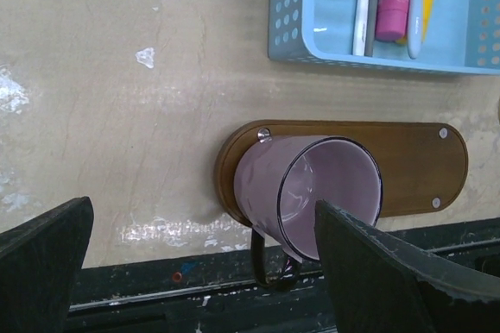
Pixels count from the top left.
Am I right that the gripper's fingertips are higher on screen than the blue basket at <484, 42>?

No.

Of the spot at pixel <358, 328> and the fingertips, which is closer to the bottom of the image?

The spot at pixel <358, 328>.

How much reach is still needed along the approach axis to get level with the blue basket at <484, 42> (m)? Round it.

0.29 m.

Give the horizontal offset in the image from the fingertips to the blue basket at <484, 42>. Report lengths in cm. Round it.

31 cm to the right.

